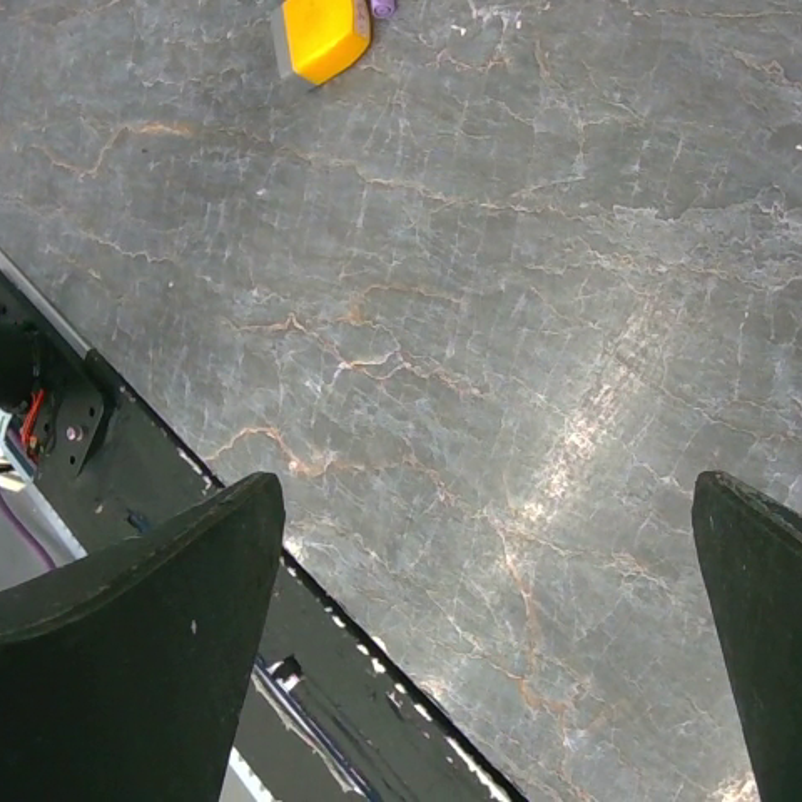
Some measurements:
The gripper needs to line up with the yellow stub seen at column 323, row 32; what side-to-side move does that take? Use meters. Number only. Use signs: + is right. -0.088
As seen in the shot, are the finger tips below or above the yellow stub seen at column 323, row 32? below
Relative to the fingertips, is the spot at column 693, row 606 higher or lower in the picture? lower
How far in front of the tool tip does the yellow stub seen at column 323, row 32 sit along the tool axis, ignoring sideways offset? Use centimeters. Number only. 30.5
